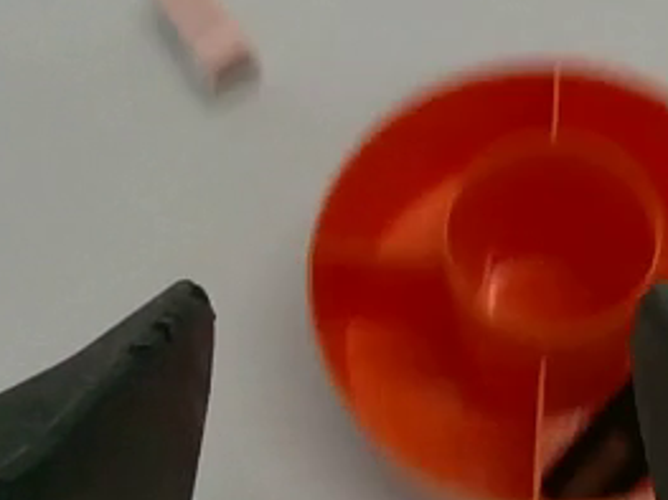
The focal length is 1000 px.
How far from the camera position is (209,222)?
1.410 feet

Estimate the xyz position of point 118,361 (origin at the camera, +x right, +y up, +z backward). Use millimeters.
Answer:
(-23, -12, -113)

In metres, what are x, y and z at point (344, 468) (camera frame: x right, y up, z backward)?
(0.005, -0.080, -0.379)

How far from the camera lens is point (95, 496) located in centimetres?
10.1

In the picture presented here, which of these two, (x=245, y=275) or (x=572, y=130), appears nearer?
(x=572, y=130)

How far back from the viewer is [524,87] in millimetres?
328

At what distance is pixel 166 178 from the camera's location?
1.447 feet

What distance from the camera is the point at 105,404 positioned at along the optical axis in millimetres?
104

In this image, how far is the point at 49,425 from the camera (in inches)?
3.74

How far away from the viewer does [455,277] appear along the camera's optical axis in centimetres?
28.6

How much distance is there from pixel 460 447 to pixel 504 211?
0.09 m

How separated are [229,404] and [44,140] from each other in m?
0.15

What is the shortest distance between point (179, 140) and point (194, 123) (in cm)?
1.1

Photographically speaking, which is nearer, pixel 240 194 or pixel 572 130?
pixel 572 130

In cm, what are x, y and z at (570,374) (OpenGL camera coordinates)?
(7.1, -3.7, -29.8)

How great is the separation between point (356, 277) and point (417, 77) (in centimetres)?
14.1

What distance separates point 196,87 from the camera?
1.506 feet

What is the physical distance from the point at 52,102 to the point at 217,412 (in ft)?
0.56

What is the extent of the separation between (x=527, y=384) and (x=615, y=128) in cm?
9.1

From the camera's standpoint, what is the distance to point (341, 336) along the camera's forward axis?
13.73 inches
